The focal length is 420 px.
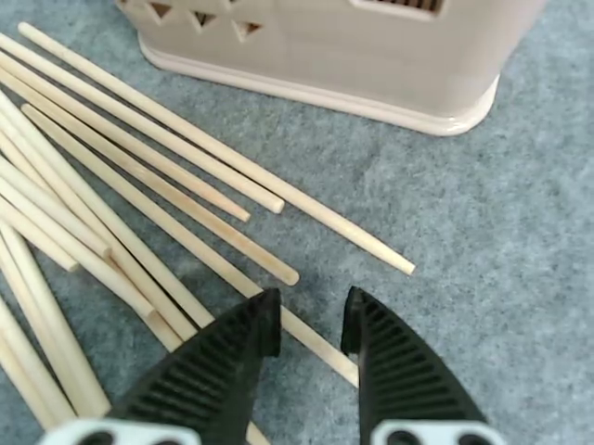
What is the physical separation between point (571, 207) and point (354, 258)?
77 millimetres

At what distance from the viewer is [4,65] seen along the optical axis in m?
0.172

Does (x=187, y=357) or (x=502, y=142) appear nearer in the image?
(x=187, y=357)

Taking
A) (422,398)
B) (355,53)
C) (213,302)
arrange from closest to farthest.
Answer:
(422,398) → (355,53) → (213,302)

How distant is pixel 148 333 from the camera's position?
147 mm

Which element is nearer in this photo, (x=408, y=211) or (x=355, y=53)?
(x=355, y=53)

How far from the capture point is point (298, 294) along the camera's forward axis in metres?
0.146

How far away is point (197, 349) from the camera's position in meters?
0.095

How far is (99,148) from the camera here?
16.2 centimetres

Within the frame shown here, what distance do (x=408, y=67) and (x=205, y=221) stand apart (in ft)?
0.283

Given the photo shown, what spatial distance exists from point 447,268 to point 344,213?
1.58 inches

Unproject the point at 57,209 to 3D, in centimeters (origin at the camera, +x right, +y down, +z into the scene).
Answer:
(-9.2, -0.5, 15.4)

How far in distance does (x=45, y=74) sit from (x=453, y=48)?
0.162 m

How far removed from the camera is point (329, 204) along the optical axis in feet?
0.502

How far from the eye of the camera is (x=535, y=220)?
14.5 cm

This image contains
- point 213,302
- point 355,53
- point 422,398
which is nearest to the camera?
point 422,398

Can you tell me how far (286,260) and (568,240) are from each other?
0.317 feet

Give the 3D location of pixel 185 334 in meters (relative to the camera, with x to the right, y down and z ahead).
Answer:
(-0.042, 0.038, 0.143)

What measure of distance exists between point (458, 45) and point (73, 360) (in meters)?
0.155

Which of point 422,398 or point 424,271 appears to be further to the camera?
point 424,271

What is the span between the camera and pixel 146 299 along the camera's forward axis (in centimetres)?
14.6

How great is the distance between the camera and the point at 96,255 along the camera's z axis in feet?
0.491

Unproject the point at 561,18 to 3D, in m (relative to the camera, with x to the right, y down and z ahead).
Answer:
(0.099, -0.080, 0.163)
